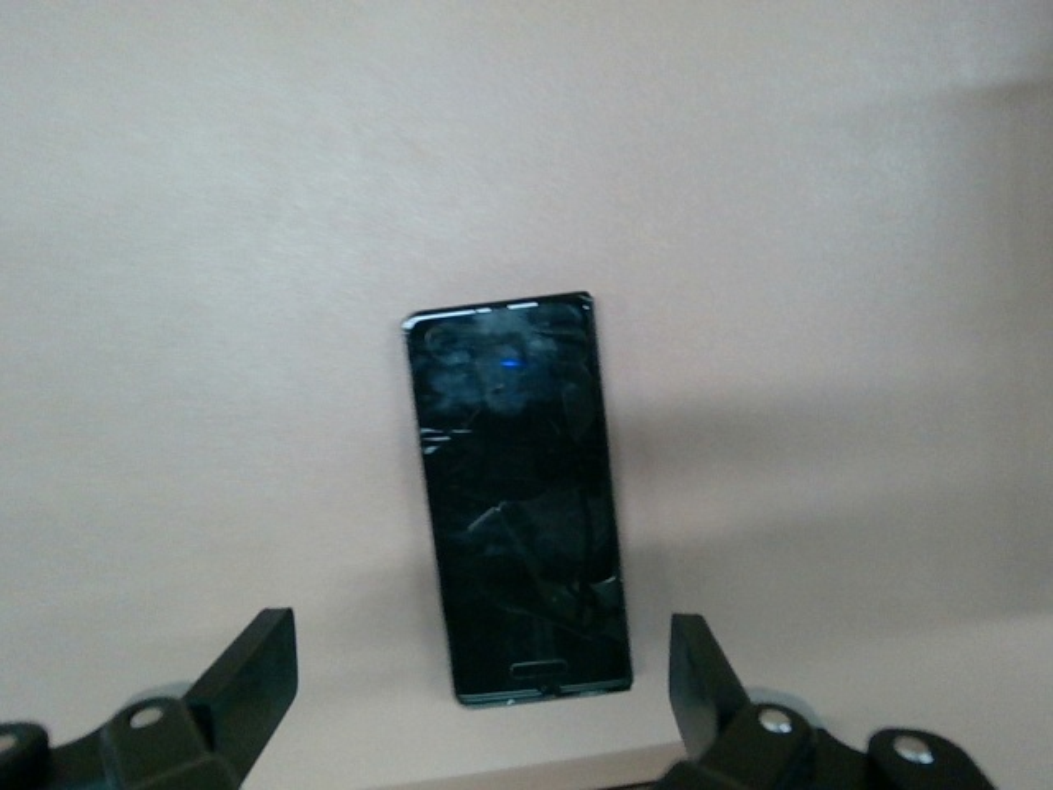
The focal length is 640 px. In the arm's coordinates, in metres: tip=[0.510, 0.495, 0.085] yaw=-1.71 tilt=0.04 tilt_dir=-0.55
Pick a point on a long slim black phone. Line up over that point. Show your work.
Long slim black phone: pixel (505, 371)
Where the gripper would land: (497, 535)
Offset right in the image: about 0.004 m
Offset up in the image: about 0.063 m
Image right, in the arm's axes = (cos(yaw), sin(yaw)) = (cos(-1.71), sin(-1.71)) = (-0.139, -0.990)
Image up, in the arm's axes = (-sin(yaw), cos(yaw)) = (0.990, -0.139)
Move = offset right * image right + offset up * image up = 0.004 * (-0.139, -0.990) + 0.063 * (0.990, -0.139) = (0.062, -0.013) m
Target = tip + move = (0.510, 0.495) + (0.062, -0.013) = (0.572, 0.482) m
Length of the move = sqrt(0.062^2 + (-0.013)^2) = 0.063 m
Lined up before moving (within 0.02 m)? 0.063 >= 0.02, so no
